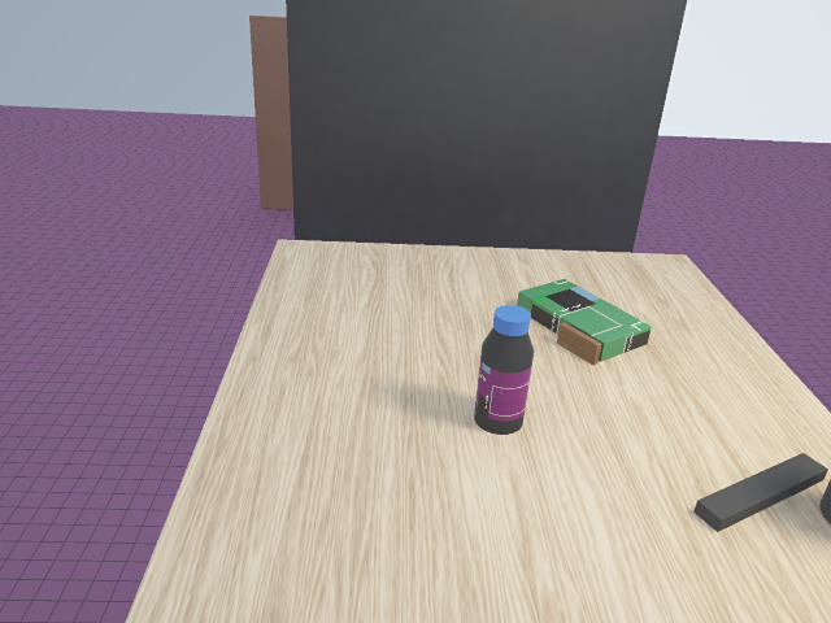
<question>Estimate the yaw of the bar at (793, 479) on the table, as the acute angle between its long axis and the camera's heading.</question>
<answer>60 deg</answer>
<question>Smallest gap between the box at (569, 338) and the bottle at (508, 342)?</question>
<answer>12.3 cm</answer>
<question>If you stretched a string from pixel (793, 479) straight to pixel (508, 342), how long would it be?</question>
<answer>25.2 cm</answer>
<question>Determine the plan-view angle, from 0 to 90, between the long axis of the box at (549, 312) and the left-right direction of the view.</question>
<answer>57 deg</answer>
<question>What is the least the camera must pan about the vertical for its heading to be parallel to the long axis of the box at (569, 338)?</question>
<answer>38 deg</answer>
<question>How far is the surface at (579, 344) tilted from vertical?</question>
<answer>1 deg</answer>
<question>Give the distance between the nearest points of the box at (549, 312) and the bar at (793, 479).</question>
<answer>19.5 cm</answer>
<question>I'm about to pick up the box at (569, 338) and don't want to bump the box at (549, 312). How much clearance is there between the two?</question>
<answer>0.5 cm</answer>
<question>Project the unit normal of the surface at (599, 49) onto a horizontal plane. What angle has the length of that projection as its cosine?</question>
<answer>0 deg</answer>
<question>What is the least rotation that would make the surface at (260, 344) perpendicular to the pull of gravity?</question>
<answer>0 deg</answer>
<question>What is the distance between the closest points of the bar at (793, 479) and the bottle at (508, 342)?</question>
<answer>15.4 cm</answer>
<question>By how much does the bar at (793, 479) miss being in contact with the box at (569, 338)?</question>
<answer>19.3 cm</answer>
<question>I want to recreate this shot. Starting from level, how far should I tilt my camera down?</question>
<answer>28 deg</answer>
